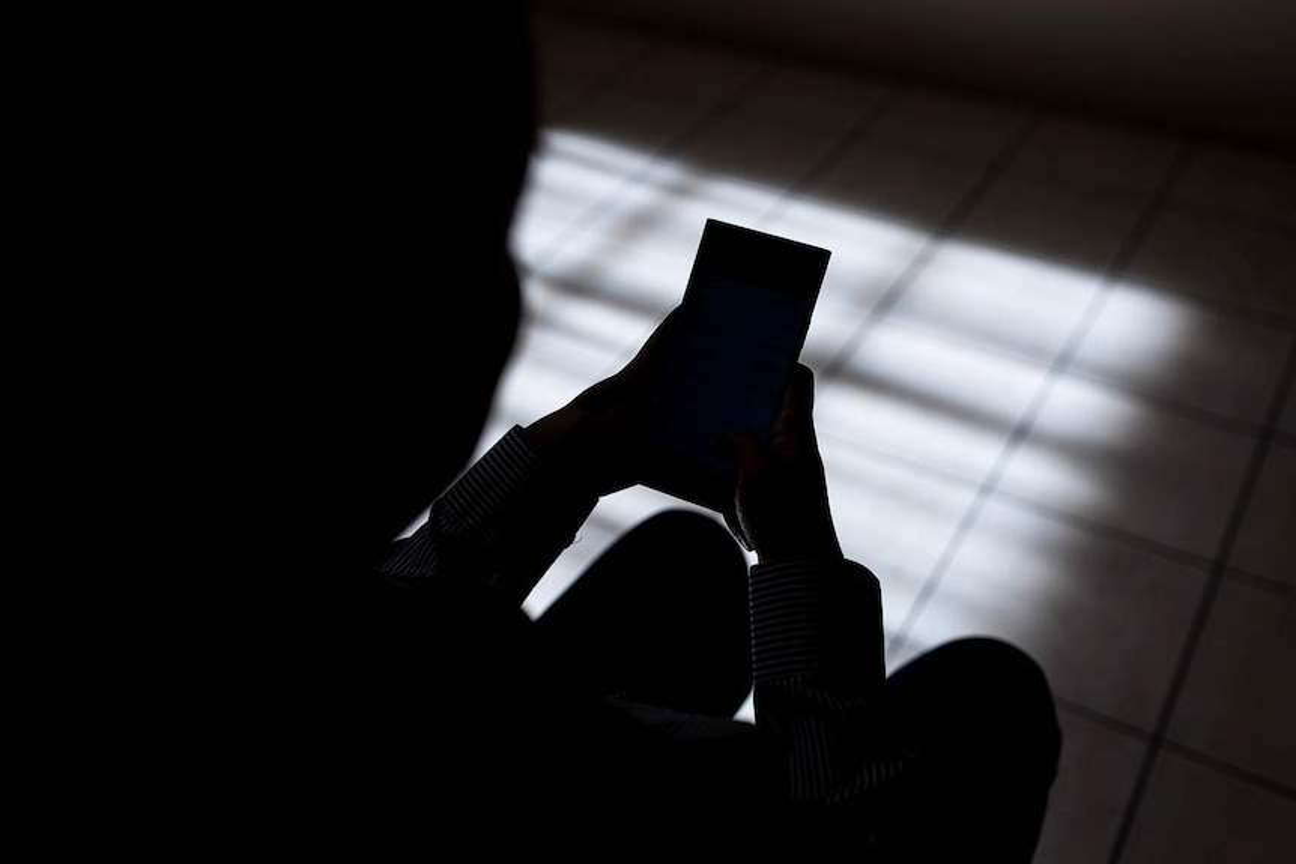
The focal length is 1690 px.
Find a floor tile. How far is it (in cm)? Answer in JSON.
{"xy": [1069, 609], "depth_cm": 203.5}
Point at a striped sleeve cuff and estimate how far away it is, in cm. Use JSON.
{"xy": [815, 619], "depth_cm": 125.0}
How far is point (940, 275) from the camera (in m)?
2.648
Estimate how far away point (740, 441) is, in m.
1.340
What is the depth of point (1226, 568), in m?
2.076
